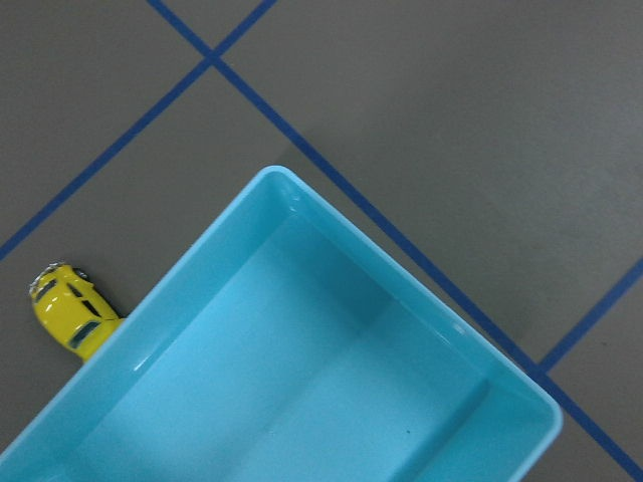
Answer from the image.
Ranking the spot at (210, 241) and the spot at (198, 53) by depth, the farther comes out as the spot at (198, 53).
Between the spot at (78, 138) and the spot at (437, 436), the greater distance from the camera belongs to the spot at (78, 138).
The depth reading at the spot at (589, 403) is 0.369 m.
